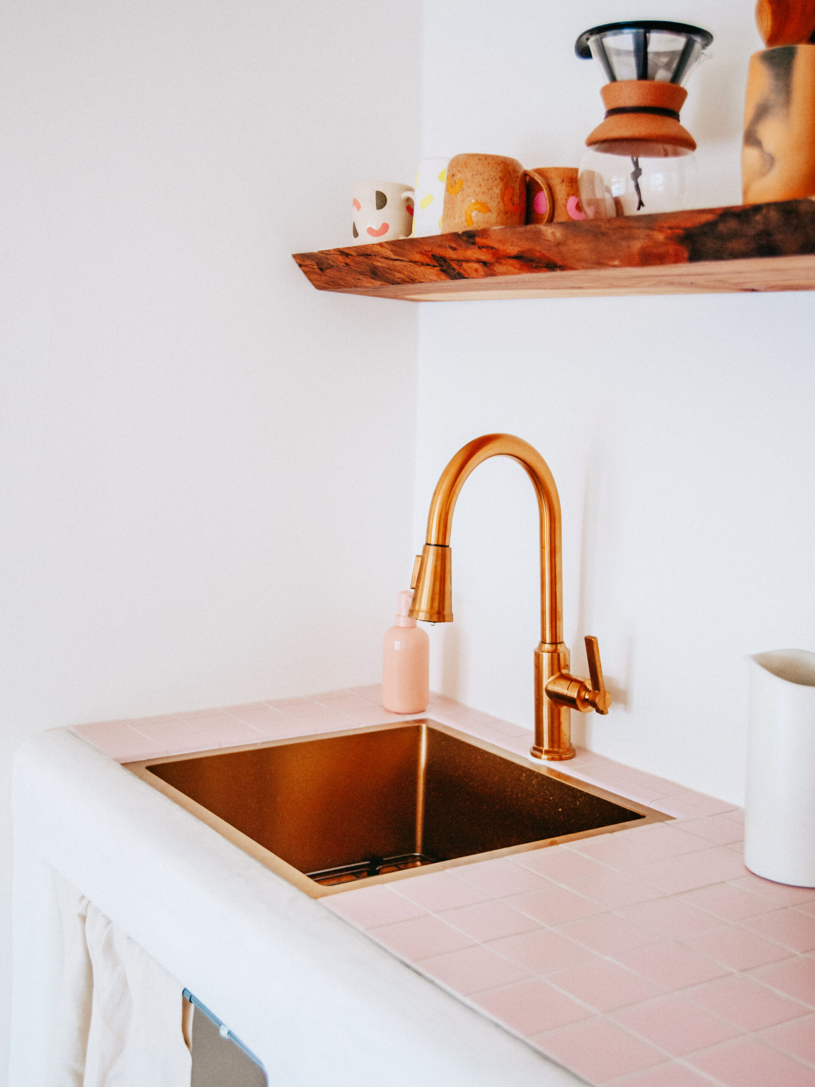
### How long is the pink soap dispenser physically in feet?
Estimated 0.5 ft.

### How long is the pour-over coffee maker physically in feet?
Estimated 0.6 ft.

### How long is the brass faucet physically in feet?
Estimated 1.3 ft.

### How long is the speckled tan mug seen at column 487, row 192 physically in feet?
Estimated 0.4 ft.

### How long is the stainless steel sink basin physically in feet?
Estimated 2.2 ft.

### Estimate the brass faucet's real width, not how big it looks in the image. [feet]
Somewhere near 0.6 ft.

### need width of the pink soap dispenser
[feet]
My estimate is 0.2 ft.

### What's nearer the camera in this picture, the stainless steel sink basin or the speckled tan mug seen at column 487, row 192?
Should be the speckled tan mug.

